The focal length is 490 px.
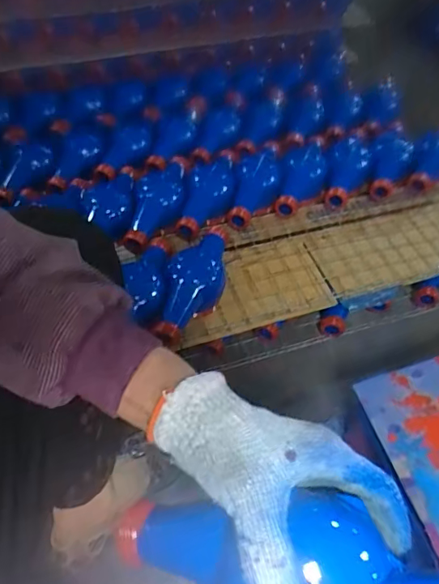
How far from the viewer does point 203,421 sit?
0.276 metres

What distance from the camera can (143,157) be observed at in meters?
0.902

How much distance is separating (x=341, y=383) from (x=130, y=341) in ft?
1.872

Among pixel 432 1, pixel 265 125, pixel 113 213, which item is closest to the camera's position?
pixel 113 213

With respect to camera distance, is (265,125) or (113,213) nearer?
(113,213)

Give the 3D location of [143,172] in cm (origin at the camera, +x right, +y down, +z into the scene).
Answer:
(-13.3, -20.8, 85.4)

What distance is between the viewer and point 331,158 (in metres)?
0.887

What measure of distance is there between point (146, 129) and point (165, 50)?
0.912 feet

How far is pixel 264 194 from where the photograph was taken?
877 millimetres

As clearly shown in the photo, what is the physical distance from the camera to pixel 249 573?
229 mm

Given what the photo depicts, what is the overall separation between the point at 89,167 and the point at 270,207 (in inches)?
13.27

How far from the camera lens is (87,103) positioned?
0.983m

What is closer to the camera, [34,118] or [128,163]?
[128,163]

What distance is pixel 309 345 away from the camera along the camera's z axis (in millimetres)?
857

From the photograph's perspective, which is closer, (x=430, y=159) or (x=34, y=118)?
(x=430, y=159)

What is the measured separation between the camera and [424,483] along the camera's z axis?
48.5 cm

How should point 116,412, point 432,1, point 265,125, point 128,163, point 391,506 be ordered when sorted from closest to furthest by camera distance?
point 391,506 → point 116,412 → point 128,163 → point 265,125 → point 432,1

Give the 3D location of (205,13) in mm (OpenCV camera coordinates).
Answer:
(-30, -594, 1040)

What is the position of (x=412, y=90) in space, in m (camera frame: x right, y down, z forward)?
(0.584, -0.611, 1.497)

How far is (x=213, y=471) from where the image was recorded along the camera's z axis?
10.06 inches

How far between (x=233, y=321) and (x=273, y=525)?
544 mm

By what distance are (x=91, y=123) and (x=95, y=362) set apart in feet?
2.620

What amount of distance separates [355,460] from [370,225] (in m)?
0.678
